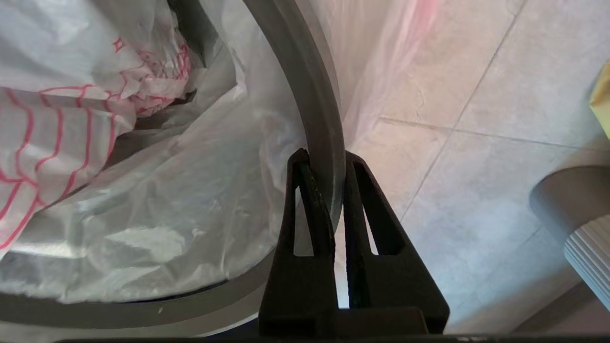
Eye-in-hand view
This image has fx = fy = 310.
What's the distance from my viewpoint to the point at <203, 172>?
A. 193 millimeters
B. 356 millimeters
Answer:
A.
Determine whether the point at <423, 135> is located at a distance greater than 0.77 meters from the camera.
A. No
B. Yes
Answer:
A.
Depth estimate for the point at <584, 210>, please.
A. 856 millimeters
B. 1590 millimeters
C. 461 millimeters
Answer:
C.
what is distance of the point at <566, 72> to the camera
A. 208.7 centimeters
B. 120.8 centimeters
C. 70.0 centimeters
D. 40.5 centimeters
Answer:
D.
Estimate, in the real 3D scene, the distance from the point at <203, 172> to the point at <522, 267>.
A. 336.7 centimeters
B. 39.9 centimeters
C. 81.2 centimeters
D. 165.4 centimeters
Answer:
C.
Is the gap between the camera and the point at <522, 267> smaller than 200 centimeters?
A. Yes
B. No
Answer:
A.
